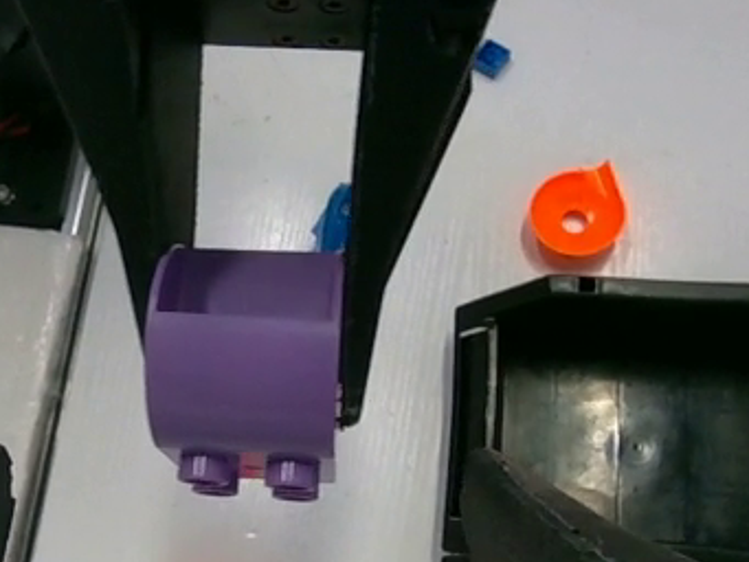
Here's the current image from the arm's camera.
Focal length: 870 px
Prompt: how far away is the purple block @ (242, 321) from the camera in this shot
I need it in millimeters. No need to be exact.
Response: 142 mm

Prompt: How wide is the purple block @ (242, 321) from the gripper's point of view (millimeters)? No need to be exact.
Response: 31 mm

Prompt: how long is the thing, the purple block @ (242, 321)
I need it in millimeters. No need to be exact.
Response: 44 mm

